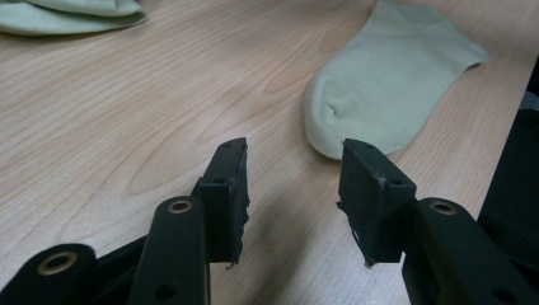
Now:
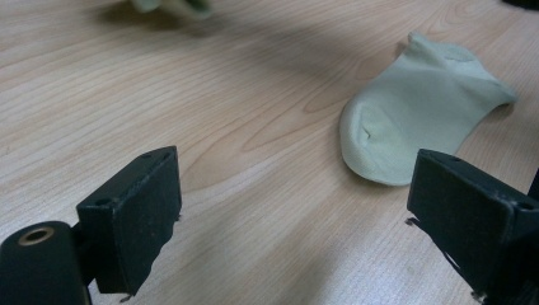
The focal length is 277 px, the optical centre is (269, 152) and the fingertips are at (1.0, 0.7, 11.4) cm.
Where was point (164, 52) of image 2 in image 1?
[107, 42]
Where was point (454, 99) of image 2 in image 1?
[423, 63]
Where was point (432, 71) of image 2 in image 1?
[400, 36]
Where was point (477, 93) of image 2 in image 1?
[447, 55]
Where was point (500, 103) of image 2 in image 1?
[471, 64]
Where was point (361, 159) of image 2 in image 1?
[325, 138]
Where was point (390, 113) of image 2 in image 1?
[356, 85]
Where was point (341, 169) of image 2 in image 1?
[307, 150]
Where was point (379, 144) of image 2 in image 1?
[346, 119]
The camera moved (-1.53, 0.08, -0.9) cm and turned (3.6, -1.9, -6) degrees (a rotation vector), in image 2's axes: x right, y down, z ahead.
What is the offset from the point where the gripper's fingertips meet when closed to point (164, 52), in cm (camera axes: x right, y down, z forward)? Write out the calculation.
Same point in image 1: (107, 42)
Lens distortion: small
Without the rotation = (107, 42) rotated by (-3.6, 1.9, 6) degrees = (134, 48)
Disparity in x = 134 − 164 = -30 px
Pixels from centre = 134 − 269 = -135 px
Depth = (focal length × move right − pixels from centre × move ahead) / disparity = (277 × (-1.53) − (-135) × (-0.9)) / (-30) = (-423.81 − 121.5) / (-30) = -545.31 / (-30) = 18.2 cm
Right of the camera = (x − centre x) × depth / focal length = (164 − 269) × 18.2 / 277 = -6.9 cm
Down from the camera = (y − centre y) × depth / focal length = (52 − 152) × 18.2 / 277 = -6.6 cm
Offset = (right, down, depth) − fingertips = (-6.9, -6.6, 18.2) − (1.0, 0.7, 11.4) = (-7.9, -7.3, 6.8) cm
Would the fingertips close on that exact spot? no
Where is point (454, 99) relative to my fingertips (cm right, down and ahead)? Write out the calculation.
Same point in image 1: (423, 63)
Lens distortion: small
Without the rotation = (423, 63) rotated by (-3.6, 1.9, 6) degrees = (440, 97)
Disparity in x = 440 − 454 = -14 px
Pixels from centre = 440 − 269 = 171 px
Depth = (focal length × move right − pixels from centre × move ahead) / disparity = (277 × (-1.53) − 171 × (-0.9)) / (-14) = (-423.81 − (-153.9)) / (-14) = -269.91 / (-14) = 19.3 cm
Right of the camera = (x − centre x) × depth / focal length = (454 − 269) × 19.3 / 277 = 12.9 cm
Down from the camera = (y − centre y) × depth / focal length = (99 − 152) × 19.3 / 277 = -3.7 cm
Offset = (right, down, depth) − fingertips = (12.9, -3.7, 19.3) − (1.0, 0.7, 11.4) = (11.9, -4.4, 7.9) cm
Would the fingertips close on that exact spot? no
